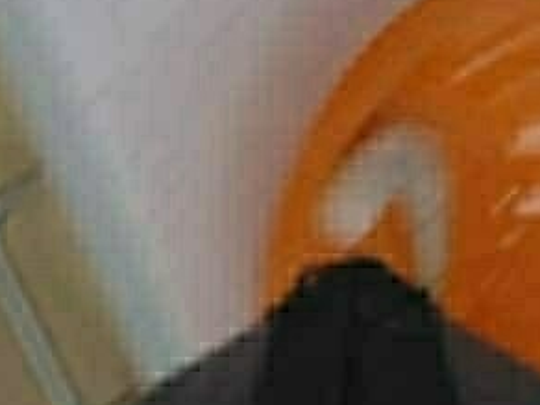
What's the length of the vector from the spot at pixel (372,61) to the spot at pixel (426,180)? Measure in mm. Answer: Around 60 mm.
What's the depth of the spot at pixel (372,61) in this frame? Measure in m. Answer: Estimated at 0.293 m.
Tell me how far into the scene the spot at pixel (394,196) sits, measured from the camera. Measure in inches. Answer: Close to 13.2 in.
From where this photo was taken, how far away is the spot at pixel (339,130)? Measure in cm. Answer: 29.0 cm or so.
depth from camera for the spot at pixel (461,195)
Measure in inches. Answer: Estimated at 13.9 in.
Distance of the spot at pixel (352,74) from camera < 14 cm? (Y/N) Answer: N.
